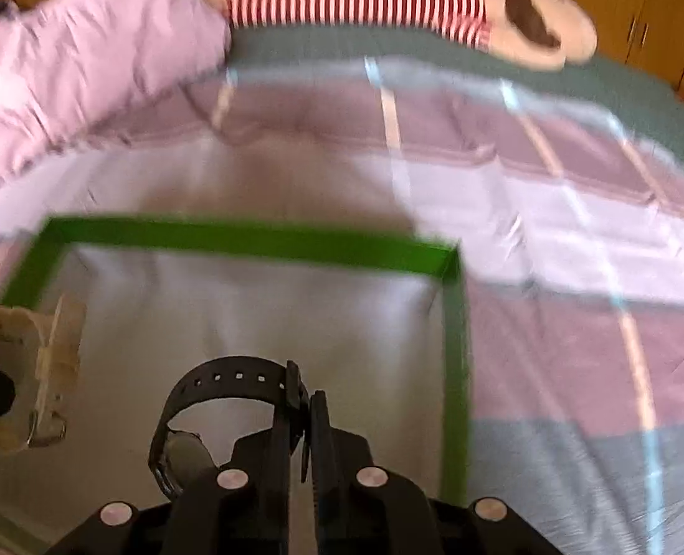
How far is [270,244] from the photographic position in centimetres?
22.1

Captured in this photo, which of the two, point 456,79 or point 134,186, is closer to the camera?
point 134,186

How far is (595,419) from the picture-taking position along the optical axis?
0.218m

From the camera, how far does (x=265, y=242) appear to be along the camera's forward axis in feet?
0.725

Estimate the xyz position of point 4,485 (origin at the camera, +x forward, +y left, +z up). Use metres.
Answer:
(0.160, 0.236, -0.144)

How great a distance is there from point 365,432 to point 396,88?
427mm

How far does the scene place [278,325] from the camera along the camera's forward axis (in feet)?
0.828

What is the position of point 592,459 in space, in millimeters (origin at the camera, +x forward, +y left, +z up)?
(199, -175, -118)

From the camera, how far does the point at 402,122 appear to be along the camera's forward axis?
1.369 ft

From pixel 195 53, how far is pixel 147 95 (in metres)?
0.089

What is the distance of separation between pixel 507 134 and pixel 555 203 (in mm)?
123

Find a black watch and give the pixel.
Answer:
(234, 392)

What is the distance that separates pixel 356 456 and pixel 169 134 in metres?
0.428

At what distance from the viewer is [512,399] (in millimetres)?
224

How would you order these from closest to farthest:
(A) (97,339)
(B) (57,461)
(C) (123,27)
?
1. (B) (57,461)
2. (A) (97,339)
3. (C) (123,27)

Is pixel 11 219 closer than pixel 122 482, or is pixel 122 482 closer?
pixel 122 482

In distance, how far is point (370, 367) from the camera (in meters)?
0.237

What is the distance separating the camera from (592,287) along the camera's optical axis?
28.8 cm
